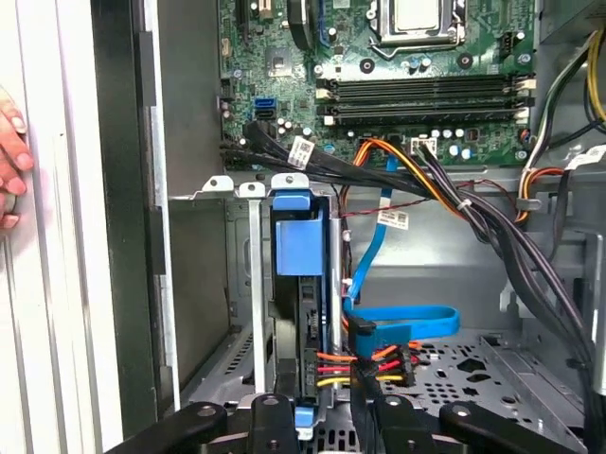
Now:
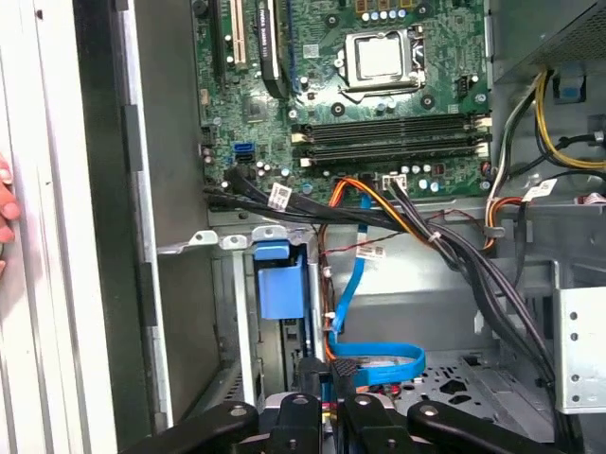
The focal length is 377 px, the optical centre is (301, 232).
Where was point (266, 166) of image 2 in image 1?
[287, 124]
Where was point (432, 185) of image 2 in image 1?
[463, 152]
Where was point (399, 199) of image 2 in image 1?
[428, 162]
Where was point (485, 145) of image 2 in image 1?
[526, 109]
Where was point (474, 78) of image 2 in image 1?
[520, 36]
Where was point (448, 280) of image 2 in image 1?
[472, 256]
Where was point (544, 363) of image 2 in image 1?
[580, 343]
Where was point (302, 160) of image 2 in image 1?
[326, 118]
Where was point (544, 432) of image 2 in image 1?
[572, 417]
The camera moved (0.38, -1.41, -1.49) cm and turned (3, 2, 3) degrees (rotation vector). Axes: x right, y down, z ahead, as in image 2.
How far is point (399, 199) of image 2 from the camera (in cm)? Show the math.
In image 1: (428, 162)
Lens distortion: small
Corrected for the turn = (428, 162) rotated by (-3, -2, -3) degrees = (409, 177)
Shift in y = 177 − 199 = -22 px
Pixels from centre = 177 − 232 = -55 px
Depth = (focal length × move down − pixels from centre × move ahead) ÷ shift = (377 × (-1.41) − (-55) × (-1.49)) ÷ (-22) = (-531.57 − 81.95) ÷ (-22) = -613.52 ÷ (-22) = 27.9 cm
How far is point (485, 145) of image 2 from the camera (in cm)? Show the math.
In image 1: (526, 109)
Lens distortion: small
Corrected for the turn = (526, 109) rotated by (-3, -2, -3) degrees = (499, 122)
Shift in y = 122 − 145 = -23 px
Pixels from centre = 122 − 232 = -110 px
Depth = (focal length × move down − pixels from centre × move ahead) ÷ shift = (377 × (-1.41) − (-110) × (-1.49)) ÷ (-23) = (-531.57 − 163.9) ÷ (-23) = -695.47 ÷ (-23) = 30.2 cm
